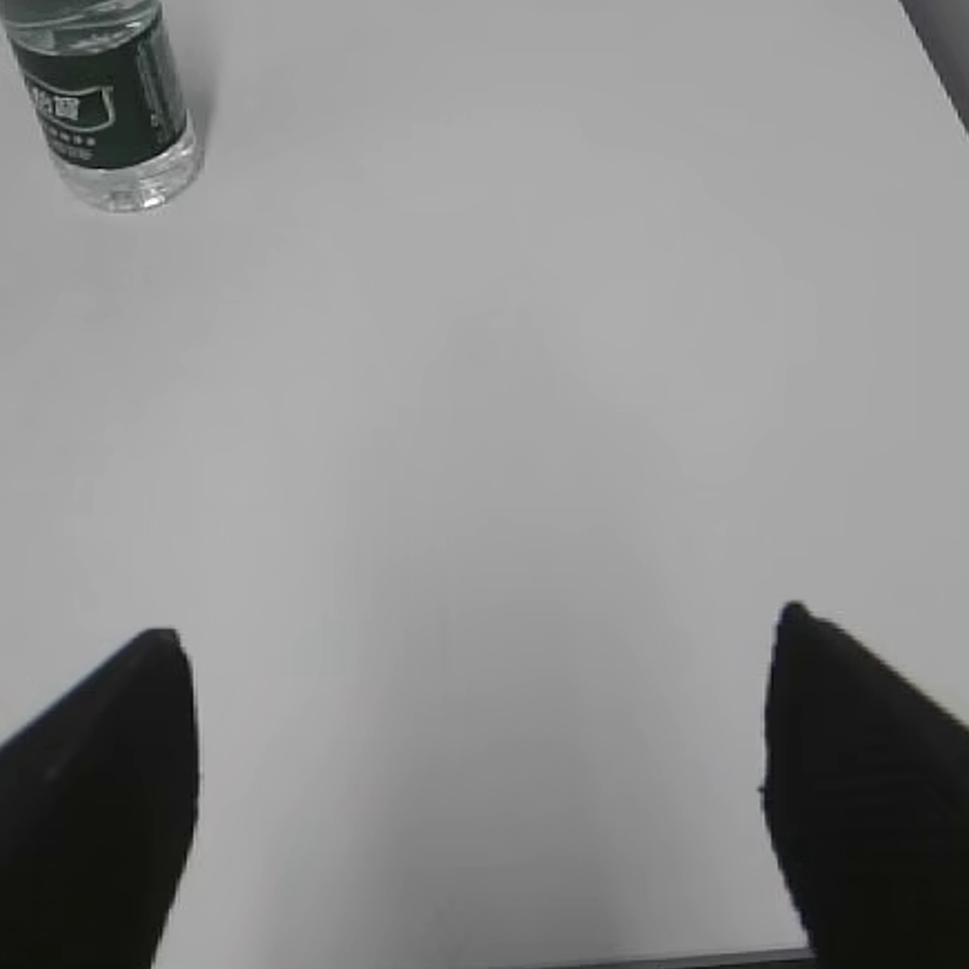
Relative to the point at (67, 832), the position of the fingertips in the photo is higher.
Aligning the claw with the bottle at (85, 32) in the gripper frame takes 138 millimeters left and 49 millimeters up.
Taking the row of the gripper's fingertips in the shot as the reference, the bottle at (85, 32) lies above it.
